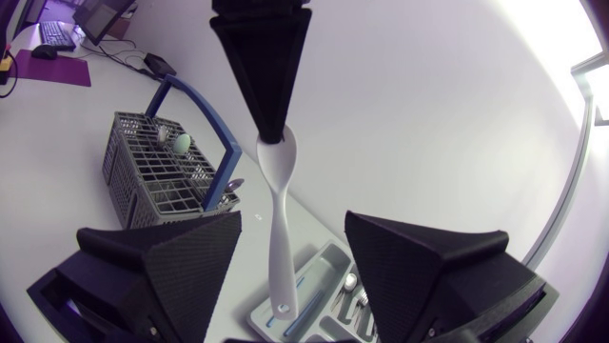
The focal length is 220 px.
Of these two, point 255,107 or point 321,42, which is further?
point 321,42

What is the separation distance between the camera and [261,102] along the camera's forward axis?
0.11 metres

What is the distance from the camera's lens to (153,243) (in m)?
0.05

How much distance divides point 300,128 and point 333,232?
0.40 m

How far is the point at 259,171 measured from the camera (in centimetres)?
78.2

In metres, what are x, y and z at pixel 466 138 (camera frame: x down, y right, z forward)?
(-0.076, 0.591, 0.574)

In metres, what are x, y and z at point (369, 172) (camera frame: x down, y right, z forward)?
(0.042, 0.250, 0.702)

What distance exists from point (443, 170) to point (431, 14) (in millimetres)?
605

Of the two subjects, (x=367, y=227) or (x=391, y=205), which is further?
(x=391, y=205)

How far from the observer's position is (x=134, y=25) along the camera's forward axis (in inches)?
50.40

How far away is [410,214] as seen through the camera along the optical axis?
657 millimetres

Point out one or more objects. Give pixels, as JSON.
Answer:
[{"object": "white plastic spoon", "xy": [279, 219]}]

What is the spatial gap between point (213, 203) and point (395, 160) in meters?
0.61

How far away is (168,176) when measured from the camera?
9.73 inches

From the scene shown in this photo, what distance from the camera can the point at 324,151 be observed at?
2.469ft

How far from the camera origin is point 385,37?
65.2cm

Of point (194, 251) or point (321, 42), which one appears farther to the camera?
point (321, 42)

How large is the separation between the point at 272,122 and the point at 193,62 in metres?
1.10
